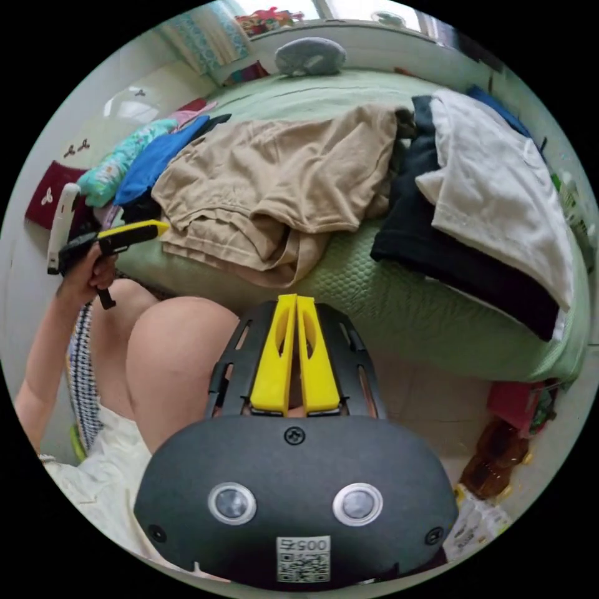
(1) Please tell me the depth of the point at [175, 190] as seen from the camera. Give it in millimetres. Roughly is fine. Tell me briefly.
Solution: 296 millimeters, roughly.
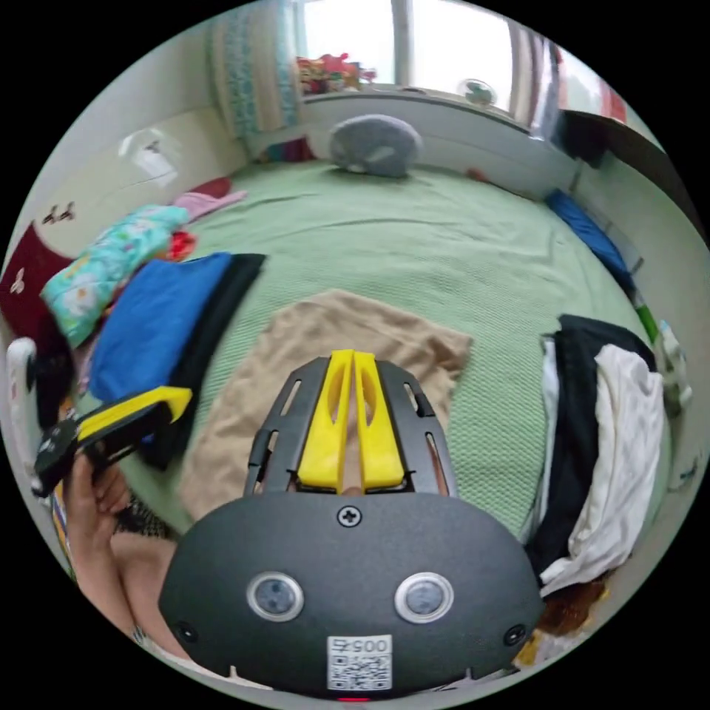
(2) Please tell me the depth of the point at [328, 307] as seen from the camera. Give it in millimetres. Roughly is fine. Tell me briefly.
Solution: 327 millimeters, roughly.
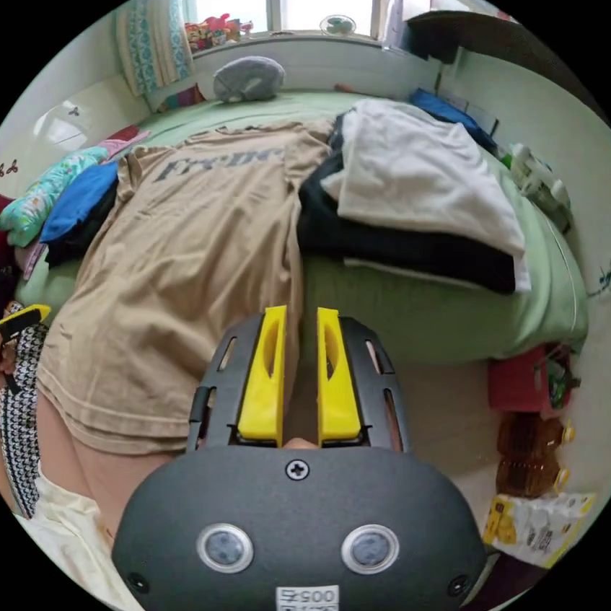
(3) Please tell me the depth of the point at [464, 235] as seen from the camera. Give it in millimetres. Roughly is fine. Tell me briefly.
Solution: 180 millimeters, roughly.
